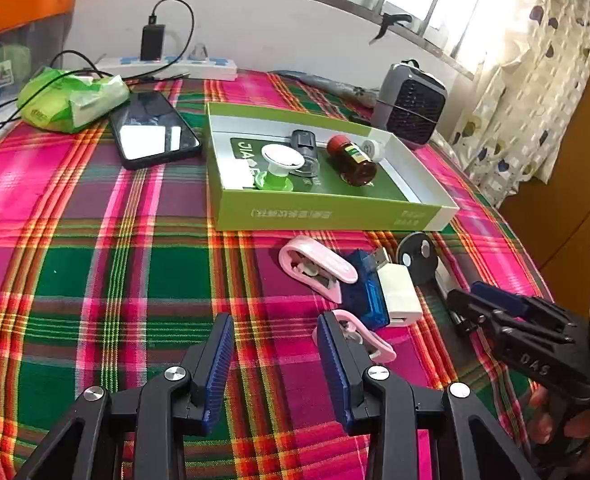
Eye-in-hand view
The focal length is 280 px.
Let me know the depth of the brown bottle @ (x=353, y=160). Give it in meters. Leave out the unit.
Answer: 0.261
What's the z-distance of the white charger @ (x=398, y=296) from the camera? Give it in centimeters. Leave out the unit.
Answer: 16.8
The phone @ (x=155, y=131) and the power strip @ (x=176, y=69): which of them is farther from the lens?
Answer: power strip
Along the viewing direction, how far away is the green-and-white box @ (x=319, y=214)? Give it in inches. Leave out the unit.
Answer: 7.8
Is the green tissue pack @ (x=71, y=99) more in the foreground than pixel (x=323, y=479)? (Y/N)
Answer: N.
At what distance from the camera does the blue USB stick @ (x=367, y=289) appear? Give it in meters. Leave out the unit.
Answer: 0.160
